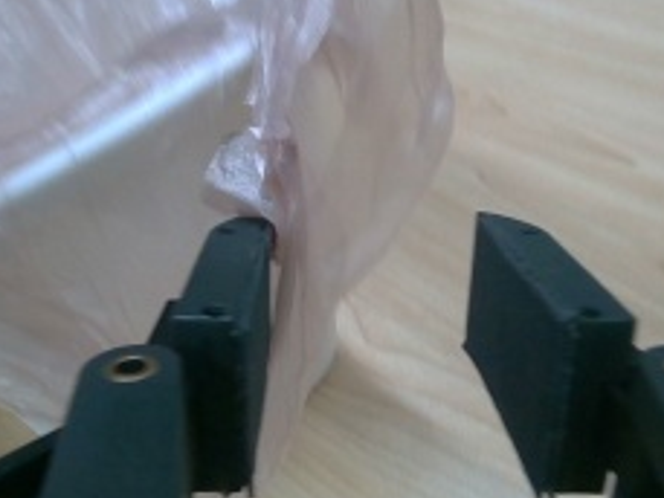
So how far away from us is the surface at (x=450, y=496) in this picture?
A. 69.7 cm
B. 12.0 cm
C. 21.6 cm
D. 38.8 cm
C
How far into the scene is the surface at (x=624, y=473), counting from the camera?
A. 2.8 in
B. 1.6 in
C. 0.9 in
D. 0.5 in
A
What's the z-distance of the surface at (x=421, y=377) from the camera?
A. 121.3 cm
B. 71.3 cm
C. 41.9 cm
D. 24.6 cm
D
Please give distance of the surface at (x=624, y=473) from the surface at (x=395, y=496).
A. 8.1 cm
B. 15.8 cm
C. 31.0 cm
B
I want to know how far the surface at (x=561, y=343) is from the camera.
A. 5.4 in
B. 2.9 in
B
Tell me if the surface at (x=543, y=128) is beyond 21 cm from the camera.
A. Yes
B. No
A
